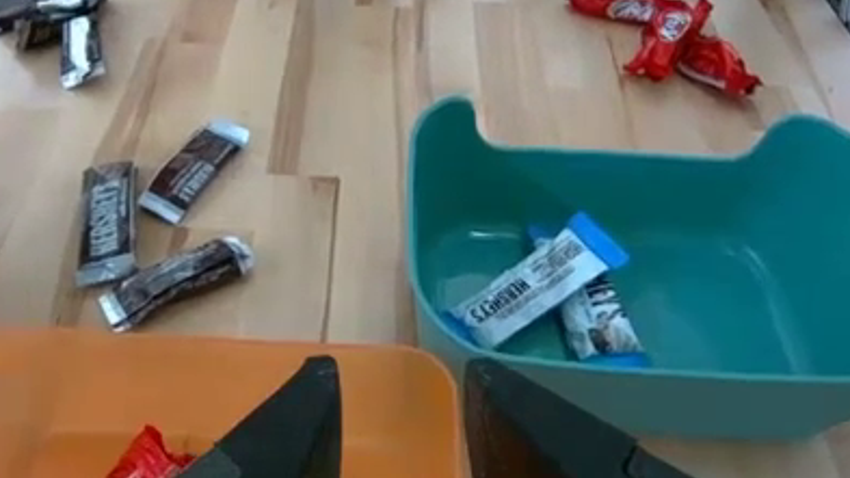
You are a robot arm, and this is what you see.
[request] In this gripper-camera view, which is closer to the fingertips: the red candy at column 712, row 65 or the teal tray at column 784, row 344?
A. the teal tray B. the red candy
[reply] A.
[request] For the teal tray at column 784, row 344, the stationary target, which direction must the orange tray at column 44, row 396 be moved horizontally in the image?
A. right B. left
[reply] A.
[request] Thinking about the red candy, would the orange tray at column 44, row 396 need to go farther away from the camera or closer to the camera to end up in the same spot?
A. farther B. closer
[reply] A.
[request] Which vertical direction in image space decreases the gripper's distance from the orange tray at column 44, row 396?
A. up B. down
[reply] B.
